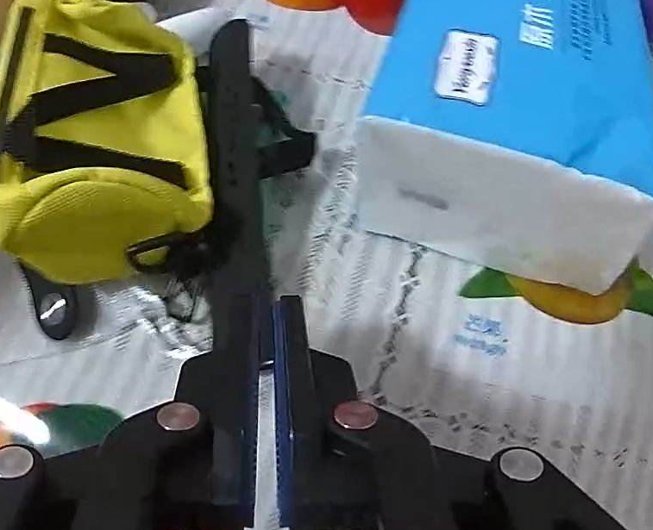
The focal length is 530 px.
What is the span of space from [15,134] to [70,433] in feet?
0.296

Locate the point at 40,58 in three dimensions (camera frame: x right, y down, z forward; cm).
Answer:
(-9.0, -6.3, 14.0)

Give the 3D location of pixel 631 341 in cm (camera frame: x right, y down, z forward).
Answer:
(10.1, 2.9, 15.5)

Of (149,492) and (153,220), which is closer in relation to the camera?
(149,492)

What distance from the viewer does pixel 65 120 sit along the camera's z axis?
0.139m

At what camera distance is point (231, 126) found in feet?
0.539

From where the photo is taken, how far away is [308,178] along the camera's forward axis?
0.186m

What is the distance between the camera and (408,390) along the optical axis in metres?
0.151

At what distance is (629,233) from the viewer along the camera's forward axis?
131mm

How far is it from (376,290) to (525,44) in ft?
0.285

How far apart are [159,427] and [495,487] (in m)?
0.051

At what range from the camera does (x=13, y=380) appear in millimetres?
149

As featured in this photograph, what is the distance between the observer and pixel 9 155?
121 mm

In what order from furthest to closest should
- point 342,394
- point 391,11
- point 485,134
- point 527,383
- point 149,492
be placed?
point 391,11, point 527,383, point 485,134, point 342,394, point 149,492

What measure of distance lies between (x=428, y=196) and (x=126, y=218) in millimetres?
83

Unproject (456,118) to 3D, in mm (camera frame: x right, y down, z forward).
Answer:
(33, -36, 127)

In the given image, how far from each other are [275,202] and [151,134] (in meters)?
0.049

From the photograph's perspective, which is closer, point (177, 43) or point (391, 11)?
point (177, 43)

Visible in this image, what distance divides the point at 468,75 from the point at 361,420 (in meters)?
0.094

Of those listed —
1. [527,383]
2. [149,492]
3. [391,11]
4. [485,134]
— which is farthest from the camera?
[391,11]

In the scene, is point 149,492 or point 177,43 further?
point 177,43

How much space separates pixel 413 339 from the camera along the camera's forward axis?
0.158 meters

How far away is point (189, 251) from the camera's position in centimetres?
15.0
